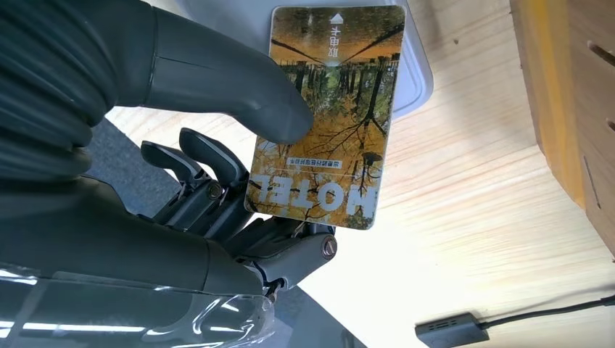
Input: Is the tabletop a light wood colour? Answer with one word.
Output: Yes
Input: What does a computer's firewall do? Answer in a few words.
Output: Blocks unwanted network traffic
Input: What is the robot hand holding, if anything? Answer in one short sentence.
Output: It is holding a hotel card with a picture of autumn trees.
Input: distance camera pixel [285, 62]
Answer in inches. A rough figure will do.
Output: 5
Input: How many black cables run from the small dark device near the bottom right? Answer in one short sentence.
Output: One black cable runs from it.
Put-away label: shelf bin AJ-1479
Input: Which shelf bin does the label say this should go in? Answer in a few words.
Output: Shelf bin AJ-1479
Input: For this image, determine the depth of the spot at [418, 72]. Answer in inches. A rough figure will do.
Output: 6
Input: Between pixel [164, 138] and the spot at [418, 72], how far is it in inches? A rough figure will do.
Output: 7
